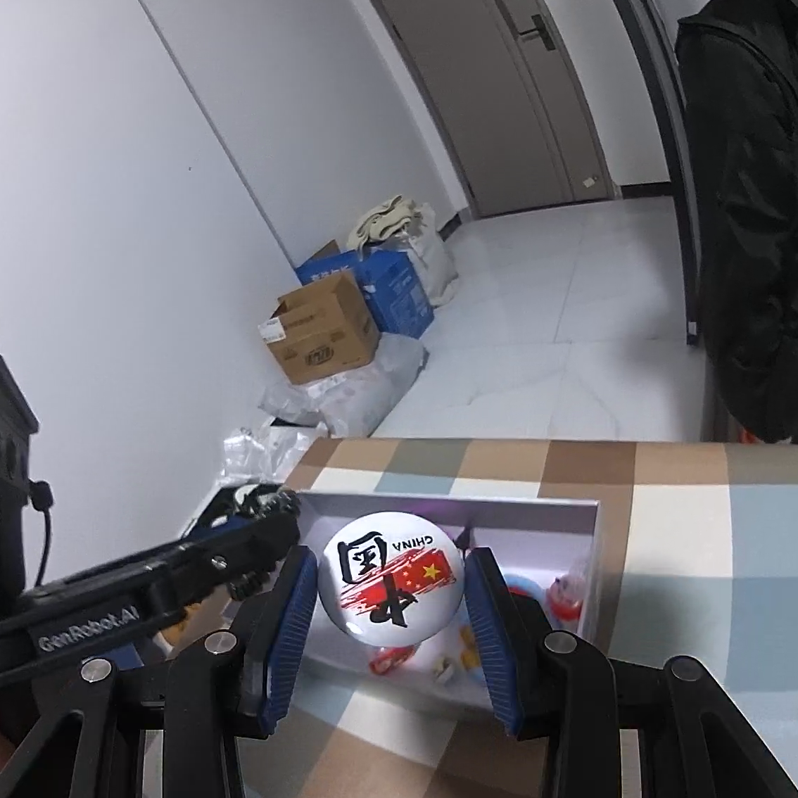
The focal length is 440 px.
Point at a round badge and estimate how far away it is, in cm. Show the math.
Location: (390, 578)
Edge pixels: (391, 512), (391, 647)
Apparent size = 647 − 512 = 135 px
True size ≈ 3.7 cm
Distance from the camera = focal length × true size / apparent size = 440 × 3.7 / 135 = 12.1 cm
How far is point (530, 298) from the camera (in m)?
1.32
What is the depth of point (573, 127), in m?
1.58
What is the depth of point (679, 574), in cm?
18.4
